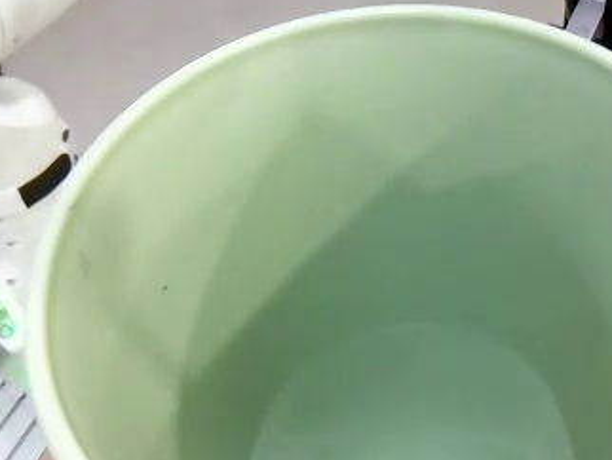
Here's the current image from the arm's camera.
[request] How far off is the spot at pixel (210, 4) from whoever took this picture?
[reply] 103.3 inches
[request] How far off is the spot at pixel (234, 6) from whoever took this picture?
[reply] 102.6 inches
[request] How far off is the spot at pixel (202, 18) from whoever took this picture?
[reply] 100.4 inches
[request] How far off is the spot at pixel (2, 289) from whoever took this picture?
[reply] 24.1 inches
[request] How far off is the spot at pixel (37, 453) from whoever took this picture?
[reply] 23.2 inches
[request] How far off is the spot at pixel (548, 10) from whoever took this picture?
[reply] 100.3 inches
